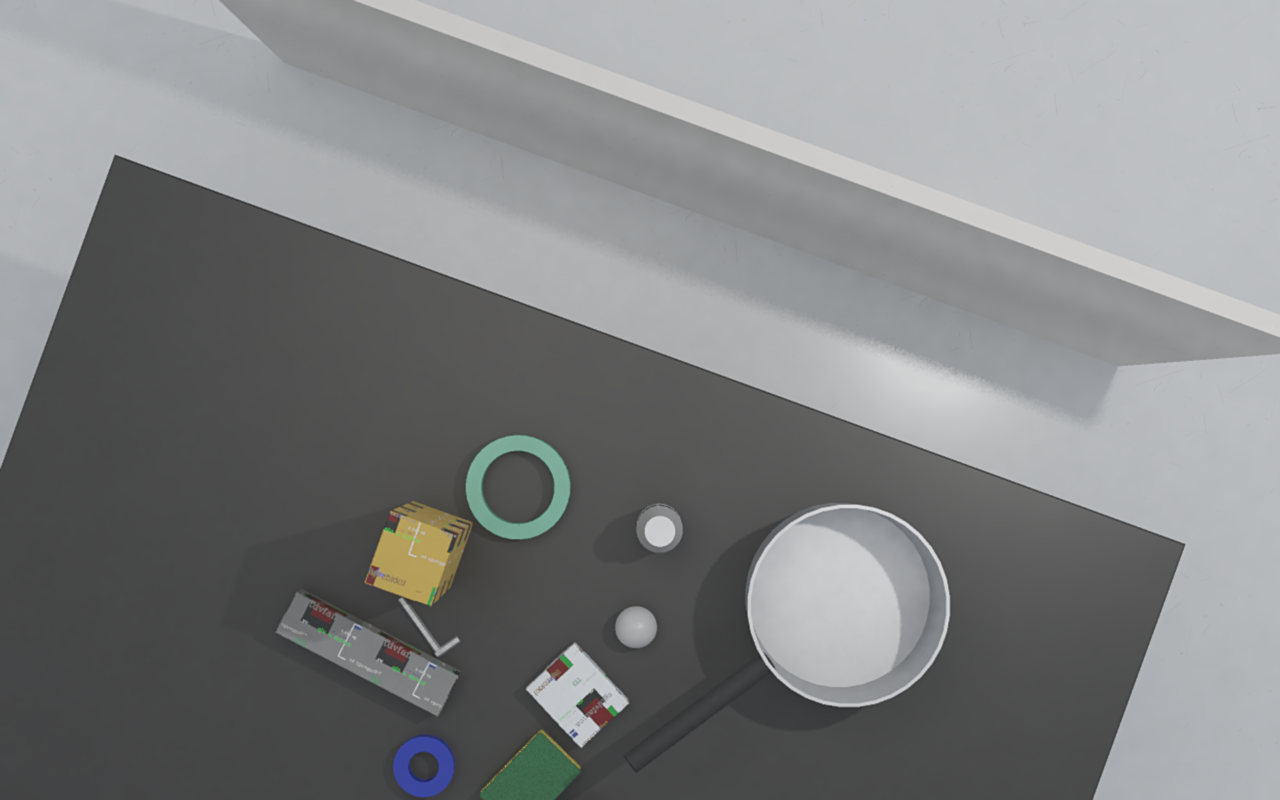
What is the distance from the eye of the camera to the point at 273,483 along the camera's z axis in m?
2.40

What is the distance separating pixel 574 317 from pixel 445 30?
96.1 centimetres

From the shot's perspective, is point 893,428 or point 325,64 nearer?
point 325,64

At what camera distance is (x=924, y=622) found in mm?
2394

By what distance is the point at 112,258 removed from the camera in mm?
2399

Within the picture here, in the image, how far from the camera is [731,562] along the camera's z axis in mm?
2398

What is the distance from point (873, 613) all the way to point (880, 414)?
77.2cm

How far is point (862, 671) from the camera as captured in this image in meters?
2.39

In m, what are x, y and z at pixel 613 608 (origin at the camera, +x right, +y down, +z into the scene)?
(-0.028, 0.216, 2.398)

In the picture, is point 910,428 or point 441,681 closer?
point 441,681

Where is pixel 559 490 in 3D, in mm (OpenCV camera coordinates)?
(-83, 93, 2374)

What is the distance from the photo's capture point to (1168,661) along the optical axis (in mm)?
3135

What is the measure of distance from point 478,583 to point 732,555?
0.27 m

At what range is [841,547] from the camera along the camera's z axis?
7.855 ft

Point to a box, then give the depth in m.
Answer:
[418, 552], 2.176 m

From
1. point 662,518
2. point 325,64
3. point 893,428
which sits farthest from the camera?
point 893,428

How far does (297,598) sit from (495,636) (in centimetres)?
20.8

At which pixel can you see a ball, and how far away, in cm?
[636,627], 235.5 cm

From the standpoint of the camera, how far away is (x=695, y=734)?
2.40 meters
